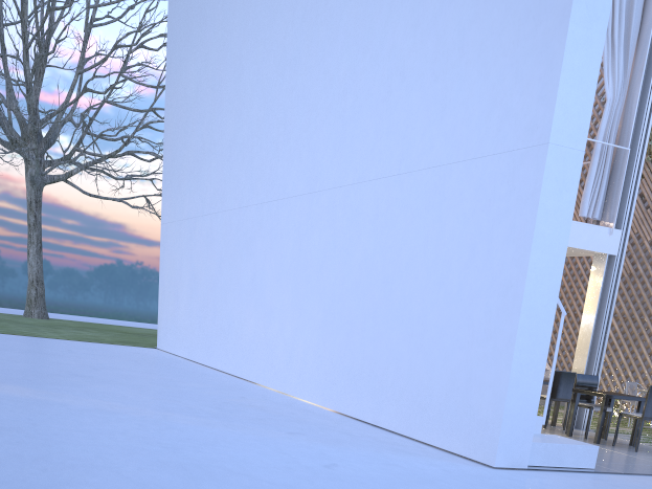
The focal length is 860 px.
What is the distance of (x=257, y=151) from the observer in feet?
26.2

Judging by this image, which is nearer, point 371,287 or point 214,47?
point 371,287

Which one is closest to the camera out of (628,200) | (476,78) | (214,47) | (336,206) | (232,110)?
(476,78)

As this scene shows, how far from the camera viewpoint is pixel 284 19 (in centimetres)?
764

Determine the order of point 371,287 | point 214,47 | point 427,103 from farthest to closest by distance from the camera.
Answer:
point 214,47 → point 371,287 → point 427,103

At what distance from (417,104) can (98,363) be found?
3.78 m

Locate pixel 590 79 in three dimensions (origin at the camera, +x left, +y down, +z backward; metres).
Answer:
(-1.12, -0.64, -4.26)

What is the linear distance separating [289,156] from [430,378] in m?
2.88

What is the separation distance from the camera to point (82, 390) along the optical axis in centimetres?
555

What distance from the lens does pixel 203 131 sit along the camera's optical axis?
31.6 feet

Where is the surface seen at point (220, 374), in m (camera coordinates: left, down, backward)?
(0.97, 1.09, -8.17)

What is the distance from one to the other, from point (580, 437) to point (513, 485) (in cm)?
255

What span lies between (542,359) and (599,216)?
2.84 m

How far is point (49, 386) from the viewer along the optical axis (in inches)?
217

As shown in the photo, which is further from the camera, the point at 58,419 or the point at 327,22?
the point at 327,22

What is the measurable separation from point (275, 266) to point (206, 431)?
311 centimetres

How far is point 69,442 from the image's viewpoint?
3.54 metres

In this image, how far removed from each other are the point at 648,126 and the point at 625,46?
51 cm

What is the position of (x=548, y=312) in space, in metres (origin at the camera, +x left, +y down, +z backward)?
(-1.02, 0.28, -4.19)

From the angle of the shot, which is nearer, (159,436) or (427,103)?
(159,436)

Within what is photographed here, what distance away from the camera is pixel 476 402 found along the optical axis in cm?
433

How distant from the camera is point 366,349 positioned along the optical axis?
5.58 metres

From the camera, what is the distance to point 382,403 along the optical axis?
528 cm
